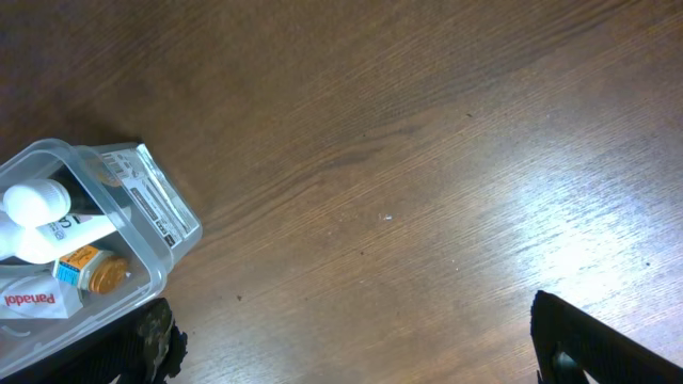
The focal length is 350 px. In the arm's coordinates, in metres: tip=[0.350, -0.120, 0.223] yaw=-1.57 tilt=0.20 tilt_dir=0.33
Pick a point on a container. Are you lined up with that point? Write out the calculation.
Container: at (147, 241)
Going straight down, the gripper lands at: (355, 168)
Gap right in the picture ~ -0.149 m
Gap up in the picture ~ -0.041 m
Picture right, in the arm's axes = (cos(yaw), sin(yaw)) = (cos(-1.57), sin(-1.57)) = (0.001, -1.000)
Picture up, in the arm's axes = (-sin(yaw), cos(yaw)) = (1.000, 0.001)
Move = gap right * picture right + gap up * picture up = -0.149 * (0.001, -1.000) + (-0.041) * (1.000, 0.001) = (-0.041, 0.149) m
Target = tip + move = (0.350, -0.120) + (-0.041, 0.149) = (0.309, 0.029) m
Length of the move = sqrt((-0.041)**2 + 0.149**2) = 0.155 m
Lined up (within 0.02 m)? 0.155 >= 0.02, so no
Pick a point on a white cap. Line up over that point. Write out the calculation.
White cap: at (36, 201)
Going straight down, the gripper lands at: (355, 168)
Gap right in the picture ~ -0.205 m
Gap up in the picture ~ -0.005 m
Picture right, in the arm's axes = (cos(yaw), sin(yaw)) = (cos(-1.57), sin(-1.57)) = (0.001, -1.000)
Picture up, in the arm's axes = (-sin(yaw), cos(yaw)) = (1.000, 0.001)
Move = gap right * picture right + gap up * picture up = -0.205 * (0.001, -1.000) + (-0.005) * (1.000, 0.001) = (-0.005, 0.205) m
Target = tip + move = (0.350, -0.120) + (-0.005, 0.205) = (0.345, 0.085) m
Length of the move = sqrt((-0.005)**2 + 0.205**2) = 0.205 m
Lined up before the move (within 0.02 m)? 0.205 >= 0.02, so no
